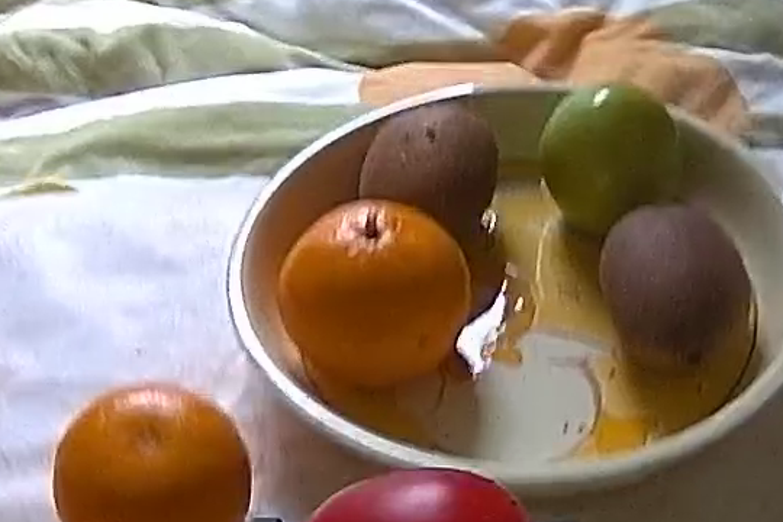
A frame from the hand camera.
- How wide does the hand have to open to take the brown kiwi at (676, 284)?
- about 4.8 centimetres
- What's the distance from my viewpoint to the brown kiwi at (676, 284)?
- about 34.0 centimetres
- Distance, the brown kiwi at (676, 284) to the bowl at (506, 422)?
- about 7.0 centimetres
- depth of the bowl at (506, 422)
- about 34.8 centimetres
